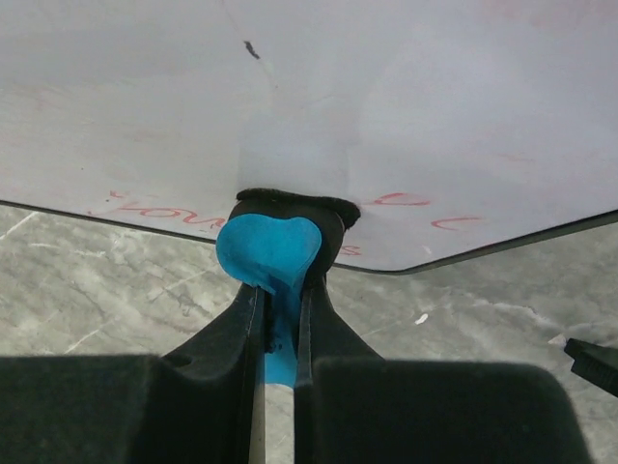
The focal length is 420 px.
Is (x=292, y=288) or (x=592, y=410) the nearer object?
(x=292, y=288)

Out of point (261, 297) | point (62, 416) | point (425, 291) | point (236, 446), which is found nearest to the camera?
point (62, 416)

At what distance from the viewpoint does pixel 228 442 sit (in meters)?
0.07

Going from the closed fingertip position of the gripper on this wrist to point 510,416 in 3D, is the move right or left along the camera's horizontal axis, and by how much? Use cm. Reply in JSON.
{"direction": "right", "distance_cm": 2.2}

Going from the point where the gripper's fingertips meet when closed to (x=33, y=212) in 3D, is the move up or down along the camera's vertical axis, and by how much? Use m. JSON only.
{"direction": "up", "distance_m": 0.029}

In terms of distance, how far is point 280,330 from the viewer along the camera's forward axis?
123 millimetres

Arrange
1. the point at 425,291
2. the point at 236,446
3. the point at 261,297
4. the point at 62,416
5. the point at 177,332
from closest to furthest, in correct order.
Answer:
the point at 62,416
the point at 236,446
the point at 261,297
the point at 425,291
the point at 177,332

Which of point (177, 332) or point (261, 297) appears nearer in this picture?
point (261, 297)

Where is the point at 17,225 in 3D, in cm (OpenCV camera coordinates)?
(-16.7, -0.4, 23.7)

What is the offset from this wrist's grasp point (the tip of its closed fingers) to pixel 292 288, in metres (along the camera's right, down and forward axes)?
(0.002, -0.002, -0.030)

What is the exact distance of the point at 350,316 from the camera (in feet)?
0.77

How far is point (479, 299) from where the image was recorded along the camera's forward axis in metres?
0.23

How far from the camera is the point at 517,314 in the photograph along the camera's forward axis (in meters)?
0.23

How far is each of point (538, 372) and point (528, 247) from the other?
20.3 centimetres

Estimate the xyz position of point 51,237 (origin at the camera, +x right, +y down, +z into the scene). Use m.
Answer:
(-0.148, 0.003, 0.237)

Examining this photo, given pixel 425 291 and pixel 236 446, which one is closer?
pixel 236 446

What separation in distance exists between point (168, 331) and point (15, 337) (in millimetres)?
101

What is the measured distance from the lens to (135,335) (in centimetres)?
25.0

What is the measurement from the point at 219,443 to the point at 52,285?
23.2 cm

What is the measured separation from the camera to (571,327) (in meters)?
0.23

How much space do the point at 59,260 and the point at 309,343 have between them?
0.21 m

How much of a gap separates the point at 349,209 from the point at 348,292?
11.0cm

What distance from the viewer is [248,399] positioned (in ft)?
0.28

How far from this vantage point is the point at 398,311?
0.23 m

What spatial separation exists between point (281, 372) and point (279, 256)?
0.04 m

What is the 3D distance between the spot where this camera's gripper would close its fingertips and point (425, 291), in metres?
0.10

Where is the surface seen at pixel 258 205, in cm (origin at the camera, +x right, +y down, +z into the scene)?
(-1.5, -0.8, 12.1)
